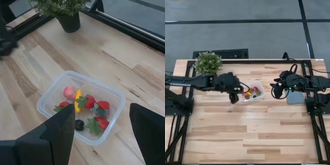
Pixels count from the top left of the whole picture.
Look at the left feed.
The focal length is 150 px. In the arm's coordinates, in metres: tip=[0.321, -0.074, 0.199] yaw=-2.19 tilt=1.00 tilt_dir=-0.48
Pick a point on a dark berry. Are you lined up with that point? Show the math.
Dark berry: at (79, 124)
Going straight down, the gripper lands at: (116, 159)
Gap right in the image: about -0.072 m
Gap up in the image: about 0.067 m
Image right, in the arm's axes = (cos(yaw), sin(yaw)) = (cos(-2.19), sin(-2.19)) = (-0.580, -0.814)
Image up, in the arm's axes = (-sin(yaw), cos(yaw)) = (0.814, -0.580)
Move = gap right * image right + gap up * image up = -0.072 * (-0.580, -0.814) + 0.067 * (0.814, -0.580) = (0.096, 0.020) m
Goal = tip + move = (0.321, -0.074) + (0.096, 0.020) = (0.417, -0.054) m
Distance to move = sqrt(0.096^2 + 0.020^2) = 0.098 m
Lined up (within 0.02 m)? 0.098 >= 0.02, so no
